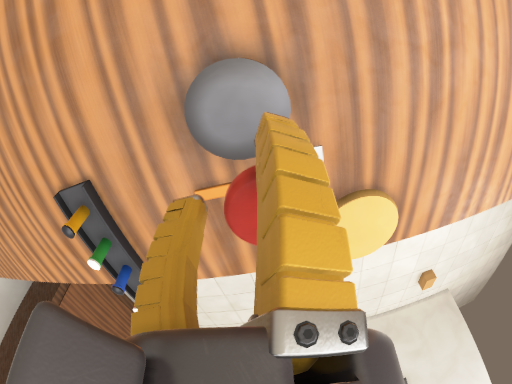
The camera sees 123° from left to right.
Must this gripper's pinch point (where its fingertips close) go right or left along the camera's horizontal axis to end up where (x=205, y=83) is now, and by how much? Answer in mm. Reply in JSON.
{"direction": "left", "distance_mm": 46}

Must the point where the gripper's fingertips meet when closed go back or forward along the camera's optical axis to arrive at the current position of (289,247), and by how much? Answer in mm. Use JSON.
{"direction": "back", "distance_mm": 96}

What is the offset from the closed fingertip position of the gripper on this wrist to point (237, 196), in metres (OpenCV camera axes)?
(-0.006, 0.000, -0.027)

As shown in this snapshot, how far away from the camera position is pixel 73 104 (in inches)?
9.65

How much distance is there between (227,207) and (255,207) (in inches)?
0.55

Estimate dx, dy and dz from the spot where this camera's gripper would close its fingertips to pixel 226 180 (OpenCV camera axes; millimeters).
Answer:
(-37, -18, 176)

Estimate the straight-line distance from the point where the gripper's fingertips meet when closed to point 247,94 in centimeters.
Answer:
12.2

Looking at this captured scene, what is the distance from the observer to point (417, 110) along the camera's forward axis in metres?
0.258

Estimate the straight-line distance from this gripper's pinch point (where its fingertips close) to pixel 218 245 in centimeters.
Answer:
26.5

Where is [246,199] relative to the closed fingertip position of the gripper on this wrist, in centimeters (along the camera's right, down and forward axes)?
(-0.2, 0.1, -2.6)

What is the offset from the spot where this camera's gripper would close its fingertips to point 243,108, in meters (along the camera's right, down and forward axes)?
(-0.009, -0.084, 0.082)

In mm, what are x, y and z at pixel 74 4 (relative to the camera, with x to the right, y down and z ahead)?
(-230, -237, 169)

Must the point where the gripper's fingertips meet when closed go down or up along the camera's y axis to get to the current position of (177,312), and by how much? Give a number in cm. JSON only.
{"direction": "down", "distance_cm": 4.4}

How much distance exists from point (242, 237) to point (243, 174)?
0.121 ft

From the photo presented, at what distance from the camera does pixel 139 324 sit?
0.248 ft

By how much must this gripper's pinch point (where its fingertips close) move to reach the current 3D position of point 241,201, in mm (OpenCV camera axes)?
(-4, 2, -25)

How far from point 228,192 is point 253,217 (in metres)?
0.018

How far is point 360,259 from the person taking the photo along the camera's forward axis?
1.715m

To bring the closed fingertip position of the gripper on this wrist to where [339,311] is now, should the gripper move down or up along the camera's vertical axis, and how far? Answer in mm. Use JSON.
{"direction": "down", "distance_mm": 20}

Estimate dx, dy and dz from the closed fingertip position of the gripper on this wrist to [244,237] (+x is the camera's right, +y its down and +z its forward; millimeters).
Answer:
(-4, 23, -12)
